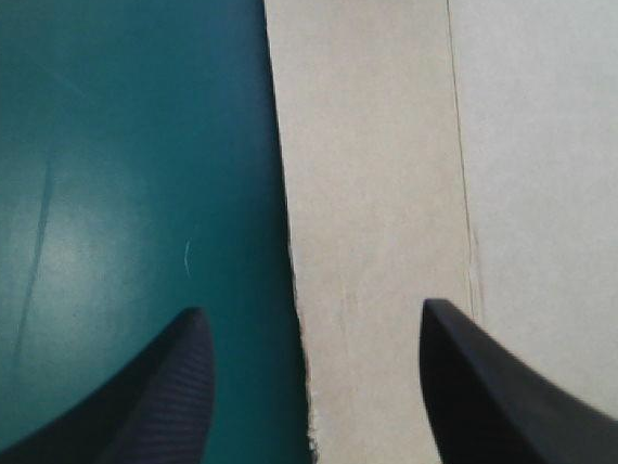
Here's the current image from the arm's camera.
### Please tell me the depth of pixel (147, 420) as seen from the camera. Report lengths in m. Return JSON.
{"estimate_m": 0.079}

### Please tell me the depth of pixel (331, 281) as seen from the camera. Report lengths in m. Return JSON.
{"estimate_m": 0.274}

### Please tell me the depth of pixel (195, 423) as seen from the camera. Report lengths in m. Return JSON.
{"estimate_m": 0.105}

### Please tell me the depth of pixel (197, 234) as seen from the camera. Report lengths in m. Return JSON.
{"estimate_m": 0.270}

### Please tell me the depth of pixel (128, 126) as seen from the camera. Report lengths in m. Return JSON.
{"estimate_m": 0.263}

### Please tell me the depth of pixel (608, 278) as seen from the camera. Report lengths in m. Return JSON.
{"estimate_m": 0.278}

